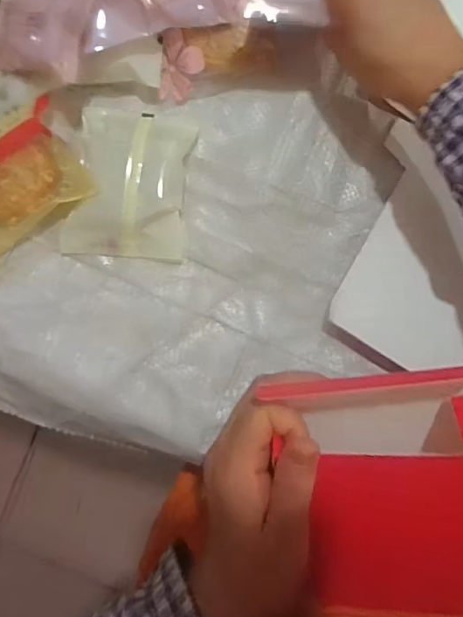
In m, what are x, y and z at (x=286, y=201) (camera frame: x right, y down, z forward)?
(0.046, -0.091, 0.410)

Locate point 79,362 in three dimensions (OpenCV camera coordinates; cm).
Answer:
(-11.3, 3.3, 41.8)

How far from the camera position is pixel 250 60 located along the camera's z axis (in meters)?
0.389

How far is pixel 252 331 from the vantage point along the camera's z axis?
41.0 cm

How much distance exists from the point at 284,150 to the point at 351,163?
5.7 centimetres

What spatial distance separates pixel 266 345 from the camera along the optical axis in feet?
1.332

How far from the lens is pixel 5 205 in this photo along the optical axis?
389 mm

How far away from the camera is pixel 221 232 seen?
415 millimetres

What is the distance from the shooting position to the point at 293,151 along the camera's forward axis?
405 mm

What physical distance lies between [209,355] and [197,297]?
0.045 meters

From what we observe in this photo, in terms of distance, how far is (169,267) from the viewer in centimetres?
41.8

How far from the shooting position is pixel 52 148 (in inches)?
15.39

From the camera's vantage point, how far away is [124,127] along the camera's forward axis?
0.400m

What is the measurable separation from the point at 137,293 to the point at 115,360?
5.2 cm

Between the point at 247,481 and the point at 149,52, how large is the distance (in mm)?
316

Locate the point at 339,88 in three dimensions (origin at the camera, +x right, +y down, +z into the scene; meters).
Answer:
(0.091, -0.186, 0.400)
